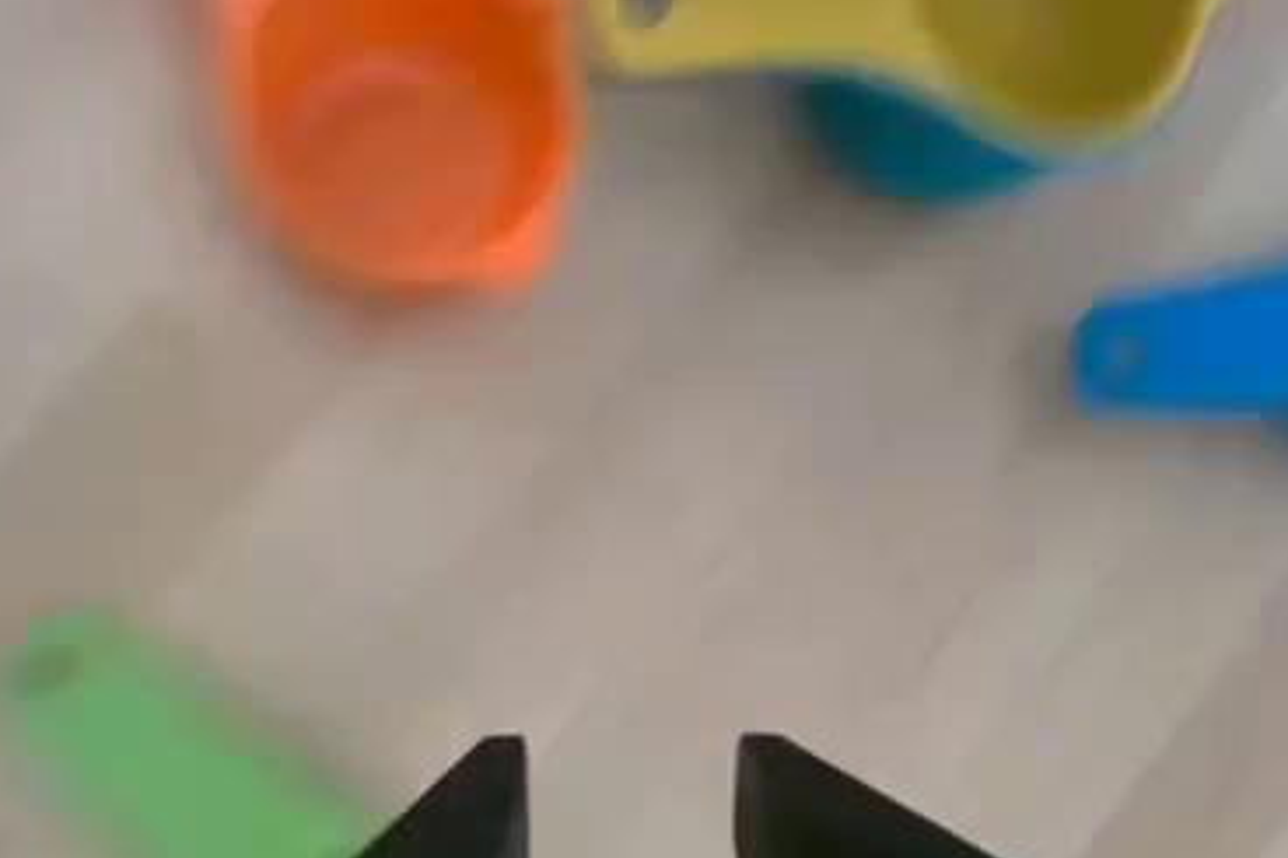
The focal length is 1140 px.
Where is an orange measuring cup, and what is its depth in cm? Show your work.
Position in the image: (397, 71)
Endpoints: (232, 131), (579, 131)
Apparent size = 579 − 232 = 347 px
Physical size ≈ 7.4 cm
Distance = focal length × physical size ÷ apparent size = 1140 × 7.4 ÷ 347 = 24.3 cm
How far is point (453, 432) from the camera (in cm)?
28.0
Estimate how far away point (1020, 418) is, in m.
0.314
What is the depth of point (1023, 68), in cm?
25.8
